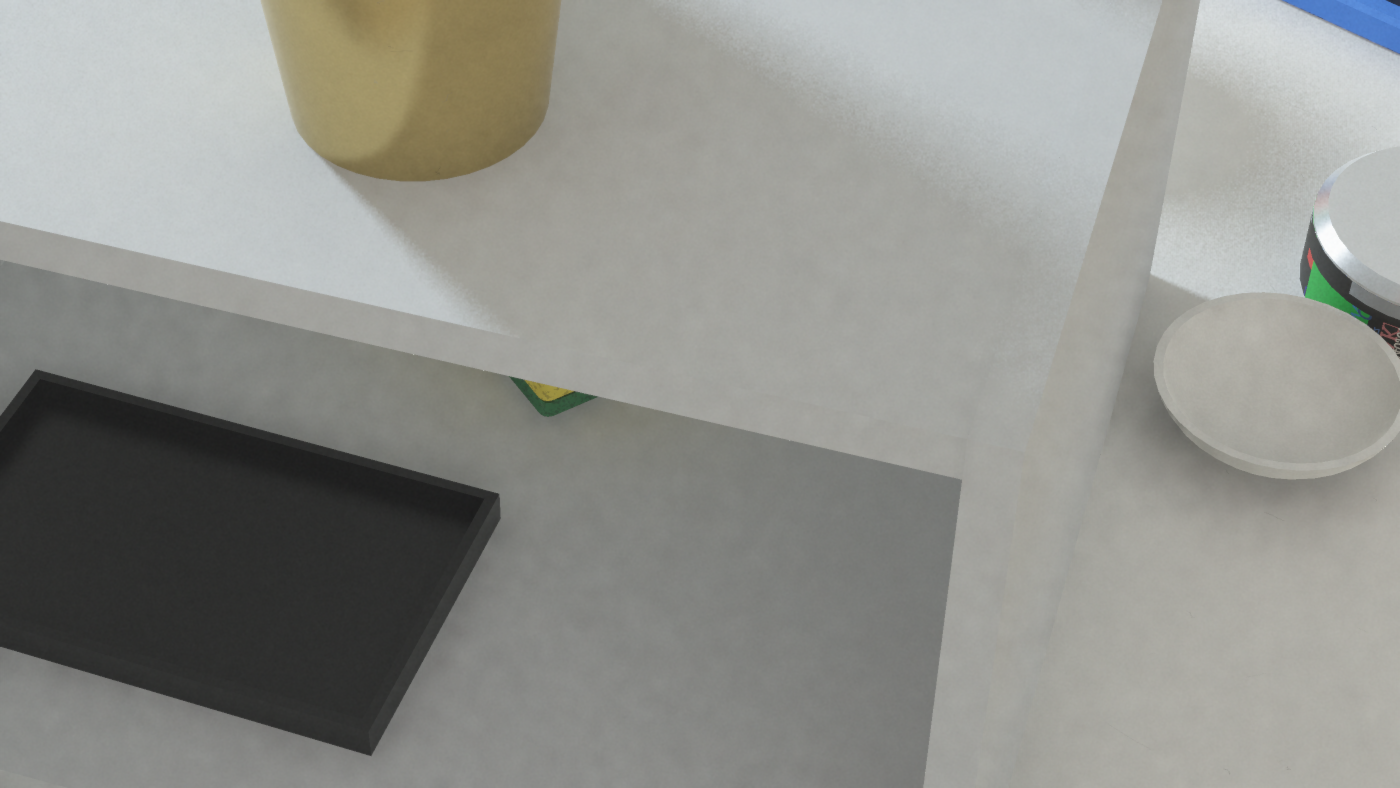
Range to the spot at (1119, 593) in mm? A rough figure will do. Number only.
804
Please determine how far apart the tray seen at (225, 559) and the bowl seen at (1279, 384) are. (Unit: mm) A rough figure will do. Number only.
339
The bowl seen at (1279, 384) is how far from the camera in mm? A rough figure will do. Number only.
864
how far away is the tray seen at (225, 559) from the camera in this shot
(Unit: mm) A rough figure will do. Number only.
787
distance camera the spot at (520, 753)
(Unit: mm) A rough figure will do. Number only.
742
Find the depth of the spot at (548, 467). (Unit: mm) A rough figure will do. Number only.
821
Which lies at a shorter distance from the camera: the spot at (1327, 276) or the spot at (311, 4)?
spot at (311, 4)
